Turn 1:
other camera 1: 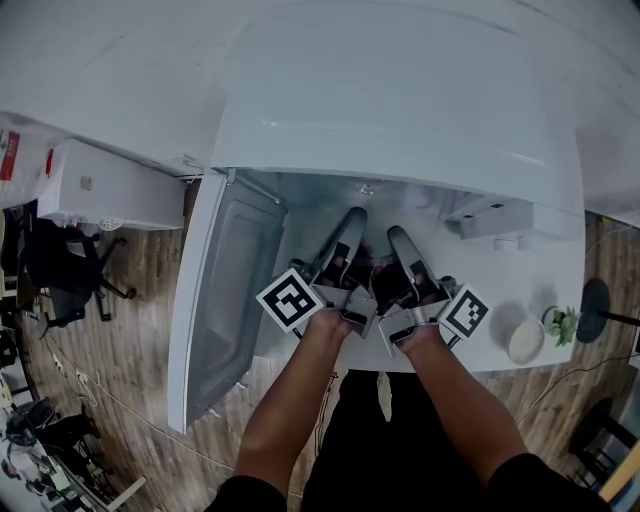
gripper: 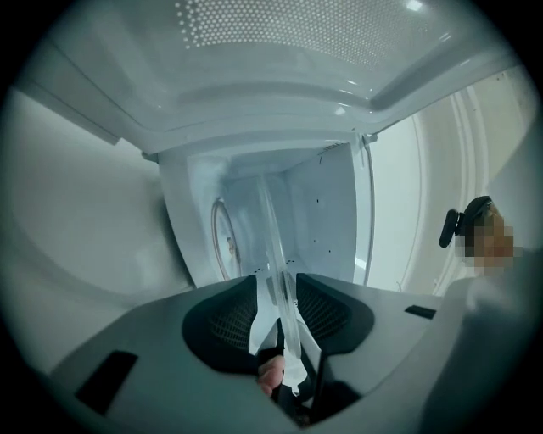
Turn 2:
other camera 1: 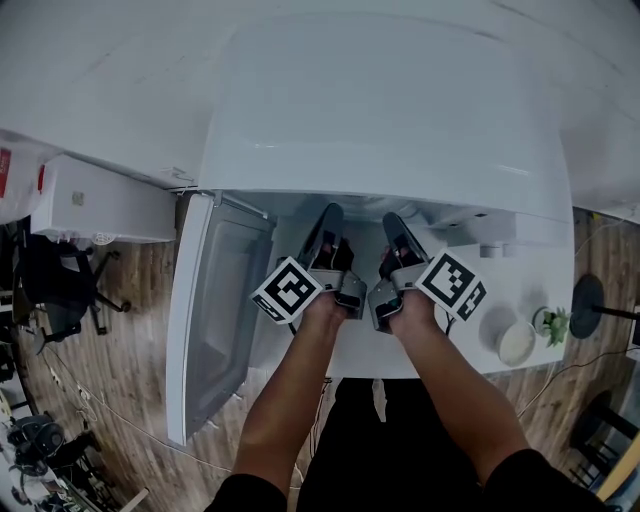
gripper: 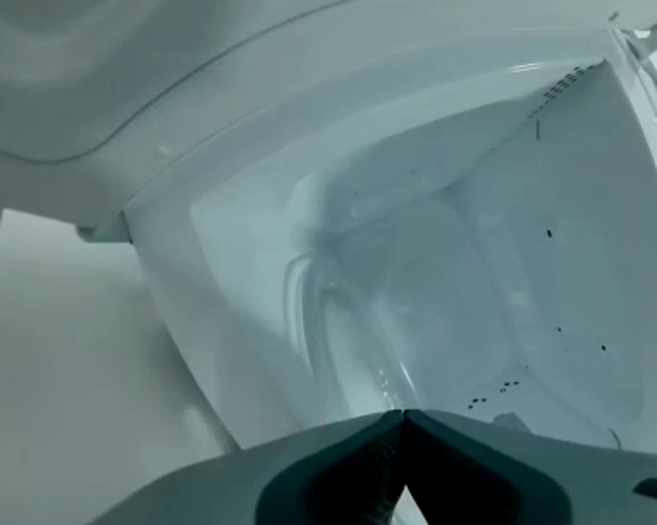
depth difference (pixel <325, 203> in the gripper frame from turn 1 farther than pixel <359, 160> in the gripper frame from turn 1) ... 7.2cm
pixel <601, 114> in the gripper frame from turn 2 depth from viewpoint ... 6.9cm
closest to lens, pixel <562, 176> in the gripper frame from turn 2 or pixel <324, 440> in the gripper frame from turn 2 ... pixel <324, 440> in the gripper frame from turn 2
